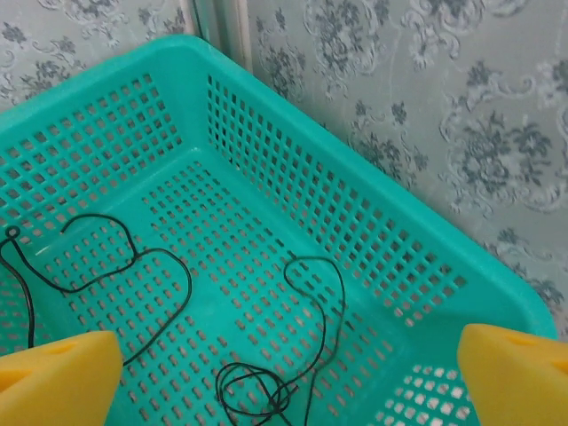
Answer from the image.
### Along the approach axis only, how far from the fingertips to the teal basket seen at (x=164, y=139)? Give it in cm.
approx. 26.4 cm

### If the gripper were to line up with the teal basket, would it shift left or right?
left

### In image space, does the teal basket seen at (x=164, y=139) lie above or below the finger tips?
above

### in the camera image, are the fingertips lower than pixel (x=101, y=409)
no

